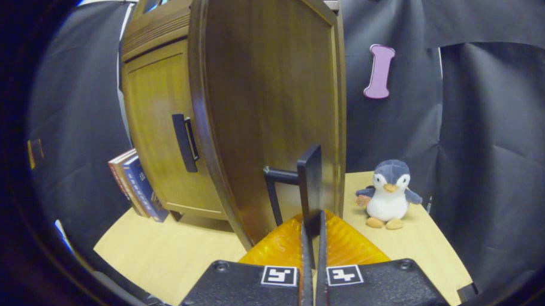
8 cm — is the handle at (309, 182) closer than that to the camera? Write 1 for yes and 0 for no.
0

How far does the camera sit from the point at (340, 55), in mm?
278 mm.

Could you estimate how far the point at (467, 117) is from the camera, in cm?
46.8 cm.

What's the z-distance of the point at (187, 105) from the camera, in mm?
390 mm.

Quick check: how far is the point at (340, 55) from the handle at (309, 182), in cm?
28.8 cm.

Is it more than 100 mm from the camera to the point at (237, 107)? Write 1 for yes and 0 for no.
1

